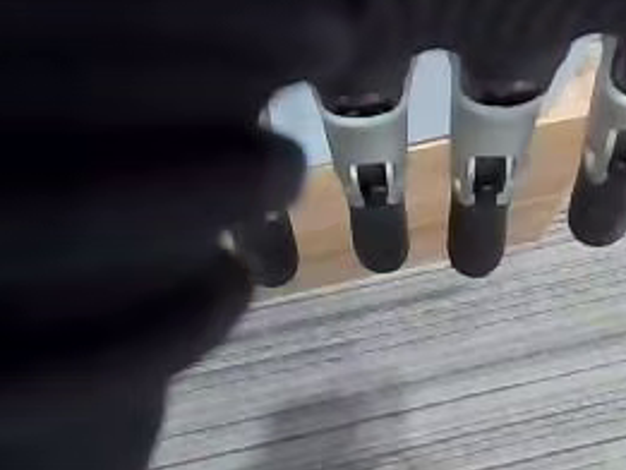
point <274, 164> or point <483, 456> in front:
point <274, 164>
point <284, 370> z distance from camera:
22.9 in
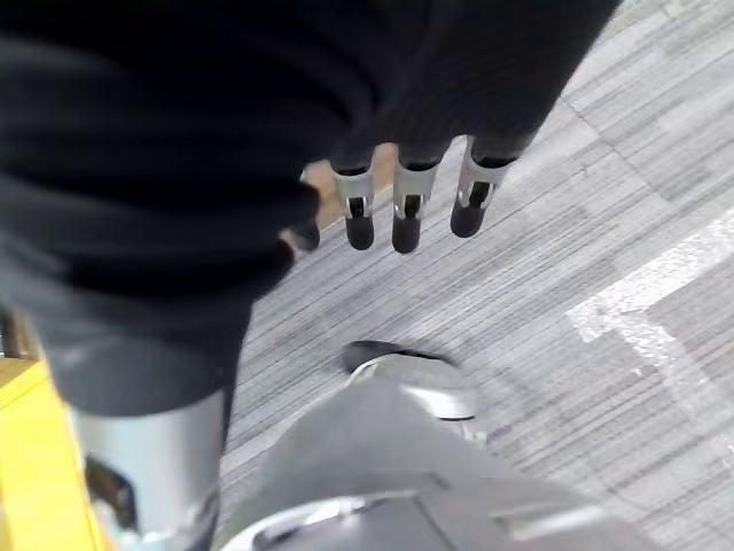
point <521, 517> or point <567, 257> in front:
point <521, 517>
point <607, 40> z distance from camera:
23.6 in
